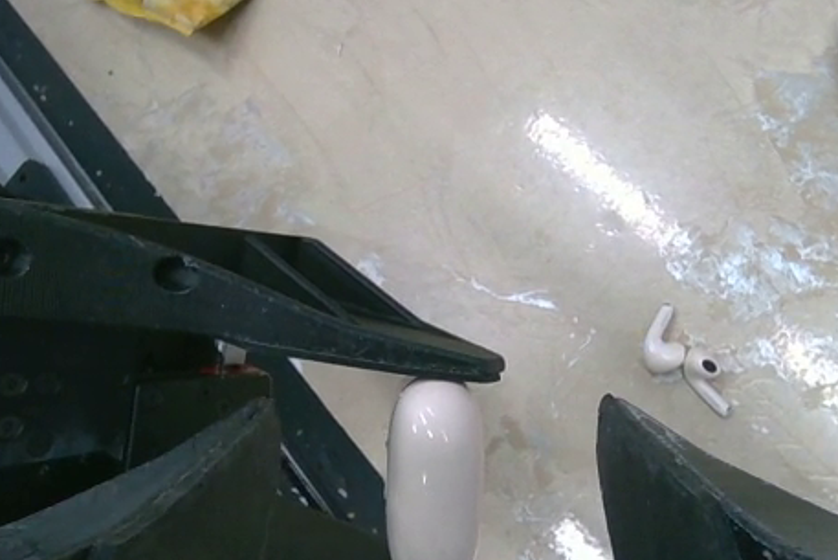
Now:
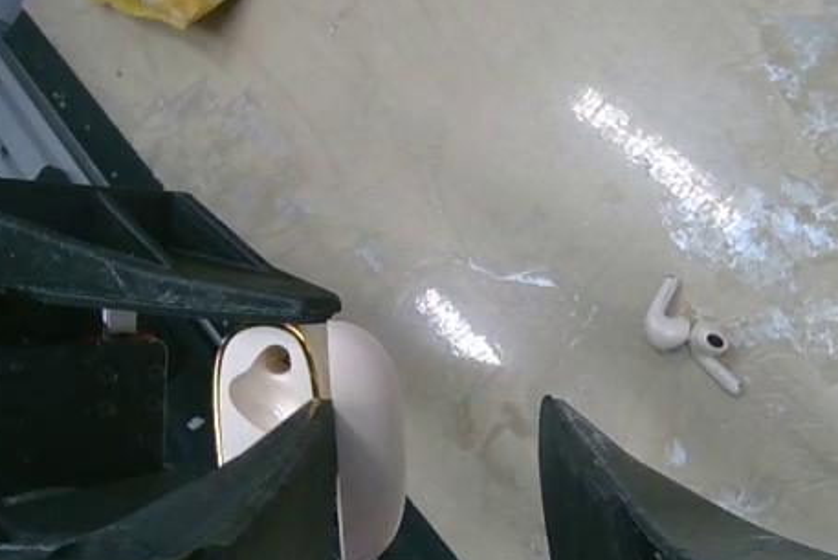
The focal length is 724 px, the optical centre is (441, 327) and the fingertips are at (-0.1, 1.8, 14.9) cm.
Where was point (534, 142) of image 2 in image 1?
[539, 170]
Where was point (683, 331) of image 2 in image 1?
[678, 355]
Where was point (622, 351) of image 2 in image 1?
[618, 372]
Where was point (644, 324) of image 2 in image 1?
[642, 347]
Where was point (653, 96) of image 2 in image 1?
[654, 135]
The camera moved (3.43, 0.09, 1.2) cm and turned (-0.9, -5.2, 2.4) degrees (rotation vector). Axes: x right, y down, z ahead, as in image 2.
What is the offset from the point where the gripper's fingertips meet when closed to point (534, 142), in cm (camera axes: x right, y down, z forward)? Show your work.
Same point in image 1: (539, 170)
Lens distortion: small
Without the rotation = (539, 170) rotated by (0.9, 5.2, -2.4) degrees = (600, 150)
Parallax in x = 600 - 534 = 66 px
Pixels from centre = 600 - 441 = 159 px
Depth = (focal length * move right - pixels from centre * move ahead) / parallax = (724 * 3.43 - 159 * 1.2) / 66 = (2483.32 - 190.8) / 66 = 2292.52 / 66 = 34.7 cm
Right of the camera = (x - centre x) * depth / focal length = (534 - 441) * 34.7 / 724 = 4.5 cm
Down from the camera = (y - centre y) * depth / focal length = (142 - 327) * 34.7 / 724 = -8.9 cm
Offset = (right, down, depth) - fingertips = (4.5, -8.9, 34.7) - (-0.1, 1.8, 14.9) = (4.6, -10.7, 19.8) cm
Between the fingers? no
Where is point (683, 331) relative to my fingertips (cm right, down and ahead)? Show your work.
Same point in image 1: (678, 355)
Lens distortion: small
Without the rotation = (678, 355) rotated by (0.9, 5.2, -2.4) degrees = (754, 333)
Parallax in x = 754 - 683 = 71 px
Pixels from centre = 754 - 441 = 313 px
Depth = (focal length * move right - pixels from centre * move ahead) / parallax = (724 * 3.43 - 313 * 1.2) / 71 = (2483.32 - 375.6) / 71 = 2107.72 / 71 = 29.7 cm
Right of the camera = (x - centre x) * depth / focal length = (683 - 441) * 29.7 / 724 = 9.9 cm
Down from the camera = (y - centre y) * depth / focal length = (331 - 327) * 29.7 / 724 = 0.2 cm
Offset = (right, down, depth) - fingertips = (9.9, 0.2, 29.7) - (-0.1, 1.8, 14.9) = (10.0, -1.6, 14.8) cm
Between the fingers? no
